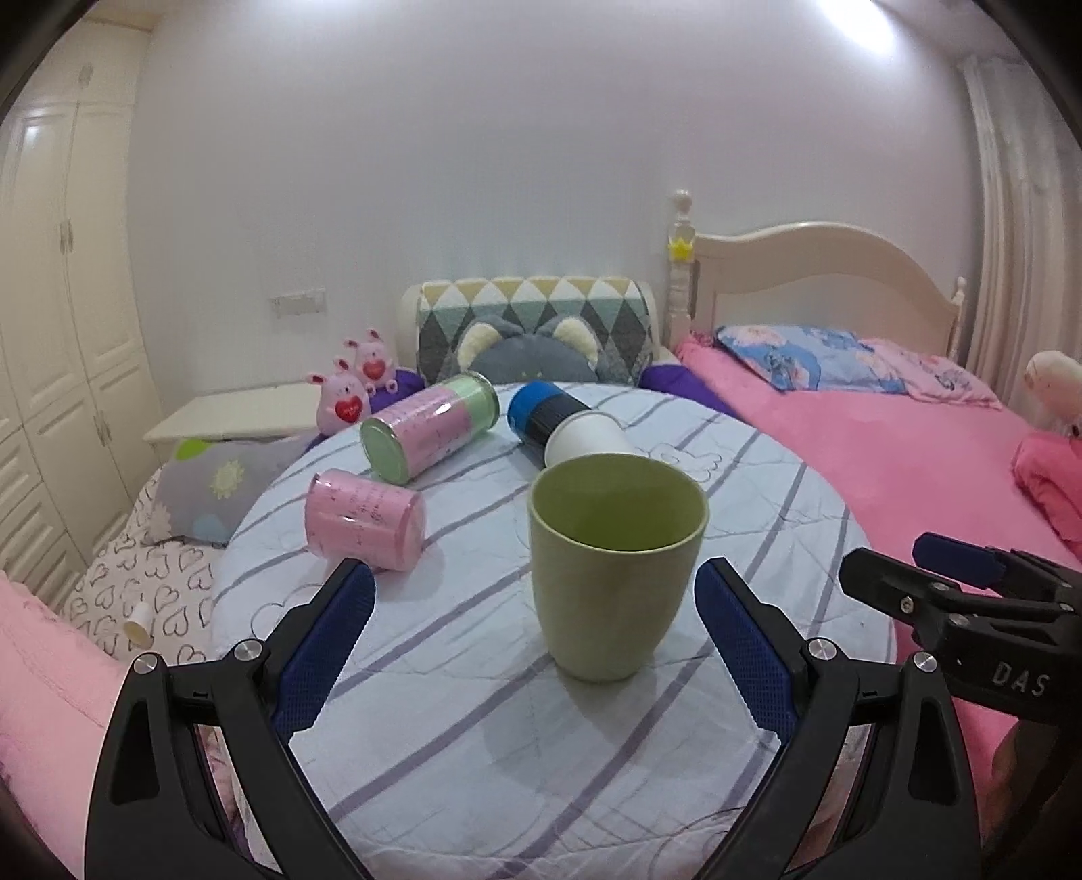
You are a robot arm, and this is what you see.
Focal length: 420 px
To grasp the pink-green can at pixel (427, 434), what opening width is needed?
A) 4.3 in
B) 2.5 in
B
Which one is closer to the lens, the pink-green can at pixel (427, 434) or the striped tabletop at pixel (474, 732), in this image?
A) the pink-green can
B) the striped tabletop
B
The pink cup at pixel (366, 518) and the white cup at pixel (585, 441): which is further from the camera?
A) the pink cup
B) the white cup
B
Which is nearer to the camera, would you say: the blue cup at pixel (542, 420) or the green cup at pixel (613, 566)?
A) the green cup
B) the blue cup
A
